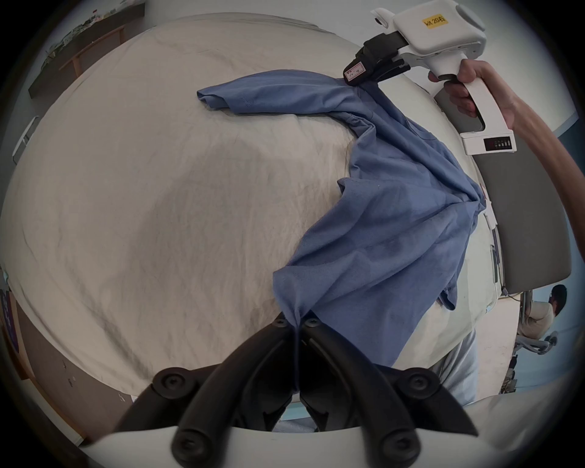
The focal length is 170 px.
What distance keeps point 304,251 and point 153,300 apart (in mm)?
116

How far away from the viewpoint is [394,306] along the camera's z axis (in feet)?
0.440

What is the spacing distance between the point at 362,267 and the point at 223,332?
111mm

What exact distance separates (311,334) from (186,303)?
0.085m

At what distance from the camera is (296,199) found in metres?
0.142

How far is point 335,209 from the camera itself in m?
0.129

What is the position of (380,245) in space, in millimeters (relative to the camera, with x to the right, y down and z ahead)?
(78, 10, 143)

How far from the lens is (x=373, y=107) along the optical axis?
19.7 centimetres

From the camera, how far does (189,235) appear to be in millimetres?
110

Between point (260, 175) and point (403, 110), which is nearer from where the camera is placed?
point (260, 175)

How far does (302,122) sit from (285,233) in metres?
0.134

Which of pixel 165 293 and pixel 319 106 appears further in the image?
pixel 319 106

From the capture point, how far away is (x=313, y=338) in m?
0.075

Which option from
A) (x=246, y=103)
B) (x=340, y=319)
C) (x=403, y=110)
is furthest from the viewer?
(x=403, y=110)

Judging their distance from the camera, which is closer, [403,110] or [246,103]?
[246,103]

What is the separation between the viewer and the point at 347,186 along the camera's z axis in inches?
5.26

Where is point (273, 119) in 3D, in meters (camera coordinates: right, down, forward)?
(-0.021, -0.124, 0.161)

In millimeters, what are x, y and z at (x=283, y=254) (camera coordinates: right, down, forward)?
(-7, 14, 127)

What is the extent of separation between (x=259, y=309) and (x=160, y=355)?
8.7 centimetres

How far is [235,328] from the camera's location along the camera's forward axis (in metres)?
0.104

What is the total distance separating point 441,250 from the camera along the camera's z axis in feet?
0.529

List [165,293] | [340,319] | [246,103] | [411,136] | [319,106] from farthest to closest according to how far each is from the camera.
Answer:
1. [411,136]
2. [319,106]
3. [246,103]
4. [340,319]
5. [165,293]

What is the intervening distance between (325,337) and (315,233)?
7.3 centimetres
